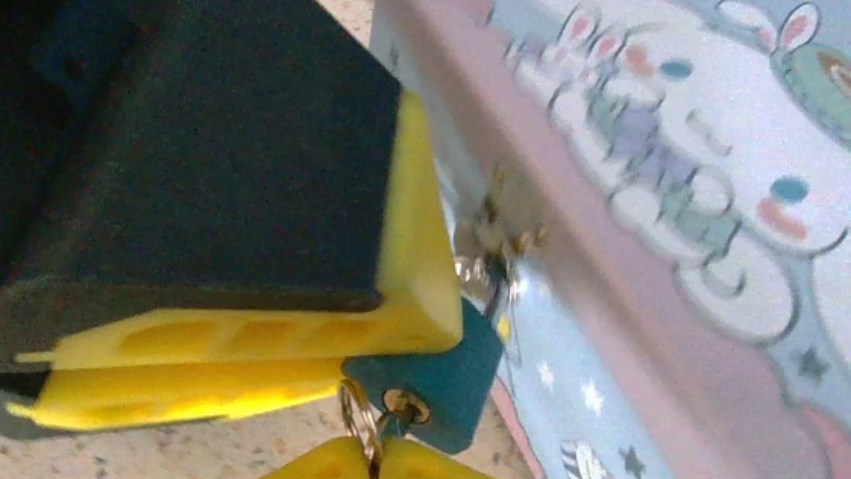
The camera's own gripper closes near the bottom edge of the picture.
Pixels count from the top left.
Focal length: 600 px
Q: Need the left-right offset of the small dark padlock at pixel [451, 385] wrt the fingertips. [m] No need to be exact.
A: 0.01 to the right
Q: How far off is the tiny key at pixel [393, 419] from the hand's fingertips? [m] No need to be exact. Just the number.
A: 0.01
